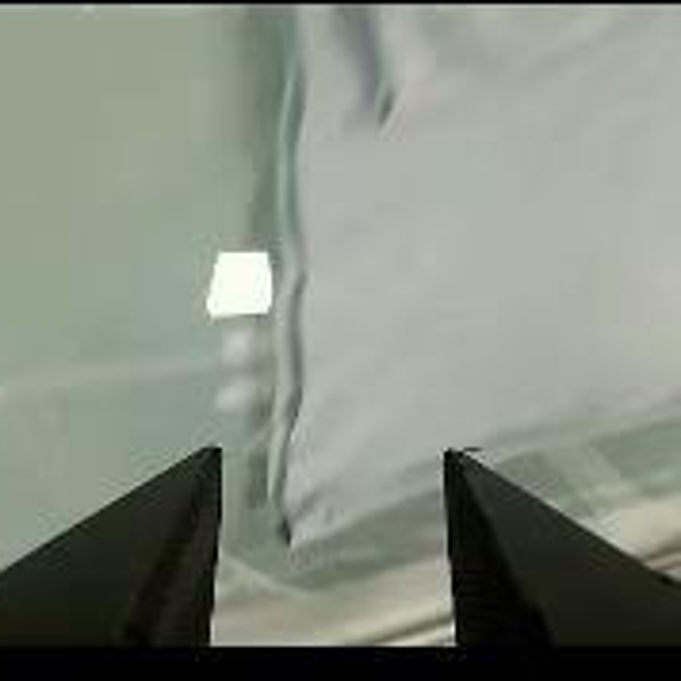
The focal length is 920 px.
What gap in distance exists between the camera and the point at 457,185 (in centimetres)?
27.3

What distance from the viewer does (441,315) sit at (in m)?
0.303

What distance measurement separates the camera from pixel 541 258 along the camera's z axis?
310 mm

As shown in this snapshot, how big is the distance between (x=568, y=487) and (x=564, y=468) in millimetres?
17

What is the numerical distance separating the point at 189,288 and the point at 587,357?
0.584 ft

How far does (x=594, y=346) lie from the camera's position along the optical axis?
1.169 ft

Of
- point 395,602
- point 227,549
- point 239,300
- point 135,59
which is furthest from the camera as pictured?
point 395,602

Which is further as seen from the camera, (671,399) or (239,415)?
(671,399)

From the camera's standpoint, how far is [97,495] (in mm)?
279

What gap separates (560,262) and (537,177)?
40 mm

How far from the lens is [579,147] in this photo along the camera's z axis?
0.288 m

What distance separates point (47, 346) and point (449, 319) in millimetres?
131

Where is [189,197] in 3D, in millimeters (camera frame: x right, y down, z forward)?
(-38, -36, 233)

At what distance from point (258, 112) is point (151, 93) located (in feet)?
0.092

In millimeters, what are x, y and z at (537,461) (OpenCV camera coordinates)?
(83, 51, 389)

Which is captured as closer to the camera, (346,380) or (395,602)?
(346,380)

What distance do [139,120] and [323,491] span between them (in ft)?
0.532

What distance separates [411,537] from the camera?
0.379 metres

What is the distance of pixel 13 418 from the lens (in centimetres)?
24.8

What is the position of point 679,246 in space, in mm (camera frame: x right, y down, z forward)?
(127, -35, 344)

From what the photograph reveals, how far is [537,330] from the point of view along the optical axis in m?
0.333

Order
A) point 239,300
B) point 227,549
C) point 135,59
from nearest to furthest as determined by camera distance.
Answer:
point 135,59 → point 239,300 → point 227,549
